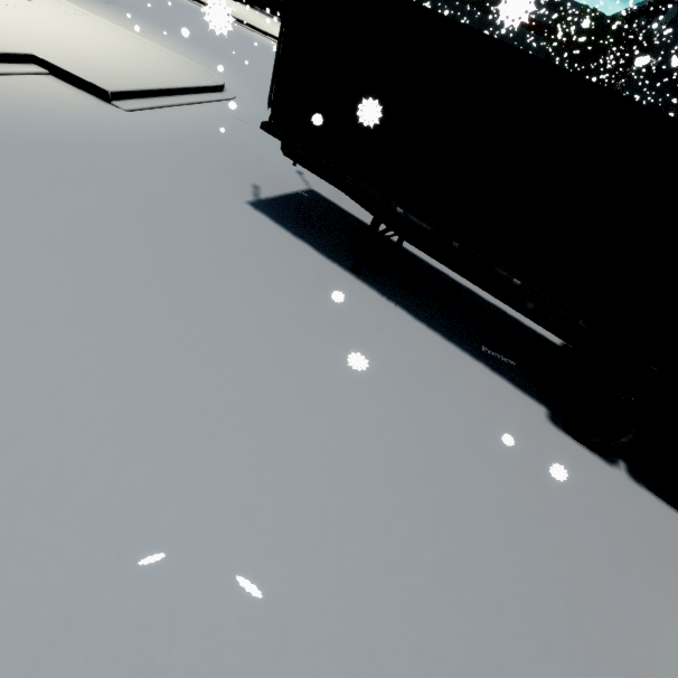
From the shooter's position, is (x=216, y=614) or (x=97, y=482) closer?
(x=216, y=614)

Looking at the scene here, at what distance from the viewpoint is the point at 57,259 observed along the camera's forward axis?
4.48 metres

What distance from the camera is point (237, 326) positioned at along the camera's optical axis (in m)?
4.66

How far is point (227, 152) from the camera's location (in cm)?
853

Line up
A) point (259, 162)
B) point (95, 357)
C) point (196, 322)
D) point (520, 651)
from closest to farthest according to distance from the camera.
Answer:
point (520, 651) → point (95, 357) → point (196, 322) → point (259, 162)

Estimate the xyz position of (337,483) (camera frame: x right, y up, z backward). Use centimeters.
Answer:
(-1, -145, -357)

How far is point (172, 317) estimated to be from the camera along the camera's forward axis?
441cm

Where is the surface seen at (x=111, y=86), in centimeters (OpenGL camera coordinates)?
(-518, 576, -826)

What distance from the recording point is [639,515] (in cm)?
460

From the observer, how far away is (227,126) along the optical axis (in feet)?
32.0

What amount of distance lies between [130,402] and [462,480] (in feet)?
11.9

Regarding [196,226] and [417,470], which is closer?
[417,470]

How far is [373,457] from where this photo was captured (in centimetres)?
392

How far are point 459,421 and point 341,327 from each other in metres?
2.09

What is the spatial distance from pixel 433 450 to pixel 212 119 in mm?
10209

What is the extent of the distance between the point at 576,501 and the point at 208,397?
4.60 m

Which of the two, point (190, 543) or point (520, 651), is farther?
point (520, 651)

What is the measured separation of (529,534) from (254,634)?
2.98m

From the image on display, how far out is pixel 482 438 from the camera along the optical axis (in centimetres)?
467

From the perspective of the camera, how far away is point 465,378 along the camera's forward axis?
5421mm

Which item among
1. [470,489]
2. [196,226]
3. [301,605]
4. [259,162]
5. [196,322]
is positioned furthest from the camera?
[259,162]

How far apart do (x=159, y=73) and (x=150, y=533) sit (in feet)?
40.1

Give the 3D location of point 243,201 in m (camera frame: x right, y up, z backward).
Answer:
(-1.87, 2.69, -7.06)
